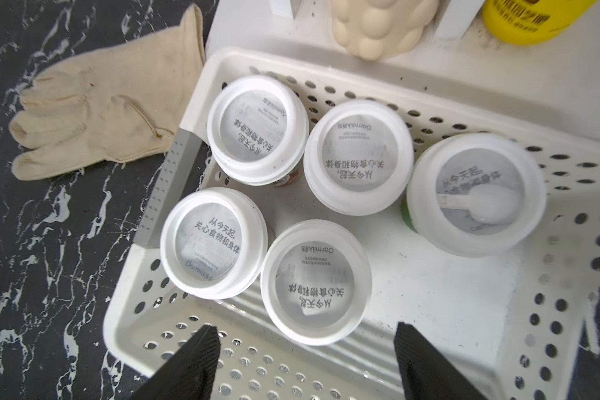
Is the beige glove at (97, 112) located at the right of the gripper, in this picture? No.
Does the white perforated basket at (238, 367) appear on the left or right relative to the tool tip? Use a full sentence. To center on the white perforated basket at (238, 367), the arm must translate left.
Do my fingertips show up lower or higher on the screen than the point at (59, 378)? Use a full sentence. The fingertips are higher in the camera image.
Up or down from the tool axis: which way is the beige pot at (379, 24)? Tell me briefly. Move up.
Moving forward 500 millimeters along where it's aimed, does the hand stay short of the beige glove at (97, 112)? No.
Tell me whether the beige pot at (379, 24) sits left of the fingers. No.
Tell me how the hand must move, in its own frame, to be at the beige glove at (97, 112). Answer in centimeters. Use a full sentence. It's 24 centimeters to the left, 6 centimeters up and 21 centimeters forward in the gripper's frame.
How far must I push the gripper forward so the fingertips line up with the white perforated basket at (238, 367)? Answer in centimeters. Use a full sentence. Looking down the gripper's axis, the fingertips are behind the white perforated basket at (238, 367) by 4 centimeters.
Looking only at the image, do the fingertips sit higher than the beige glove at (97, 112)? No.
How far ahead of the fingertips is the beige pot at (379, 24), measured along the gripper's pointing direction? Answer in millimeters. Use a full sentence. Moving straight along its axis, the tool tip reaches the level of the beige pot at (379, 24) after 153 millimeters.
